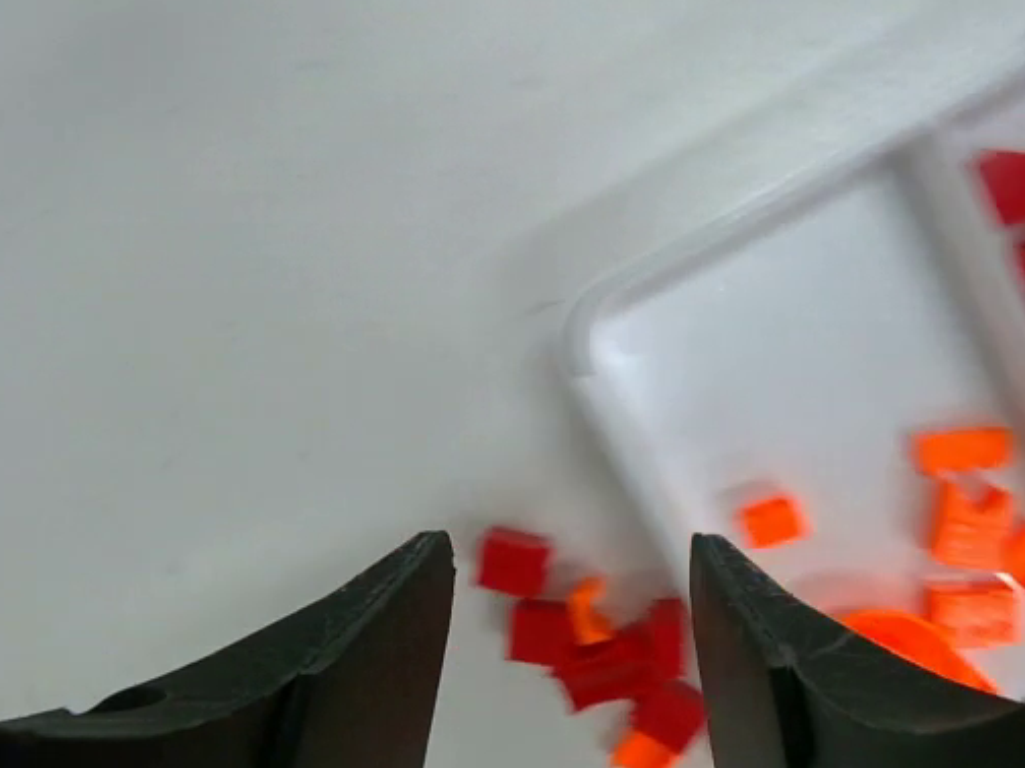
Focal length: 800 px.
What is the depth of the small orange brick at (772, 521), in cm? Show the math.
Actual span: about 1.7 cm
Endpoints: (745, 530), (801, 512)
Span in the image = sqrt((801 - 745)^2 + (530 - 512)^2) = 59 px
Depth = focal length * actual span / span in the image = 800 * 1.7 / 59 = 23.1 cm
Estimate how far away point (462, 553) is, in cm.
25.3
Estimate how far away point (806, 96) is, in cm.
22.5
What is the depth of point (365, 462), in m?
0.25
